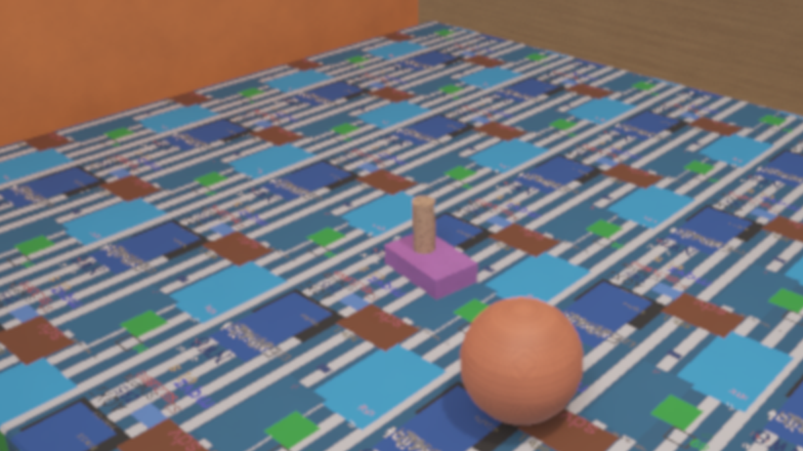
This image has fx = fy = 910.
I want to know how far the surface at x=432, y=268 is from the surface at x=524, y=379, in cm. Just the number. 17.8
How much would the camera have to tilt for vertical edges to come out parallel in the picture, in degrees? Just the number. 29
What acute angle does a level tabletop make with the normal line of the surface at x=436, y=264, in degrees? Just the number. 89
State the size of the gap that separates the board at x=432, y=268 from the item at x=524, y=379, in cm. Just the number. 9.4
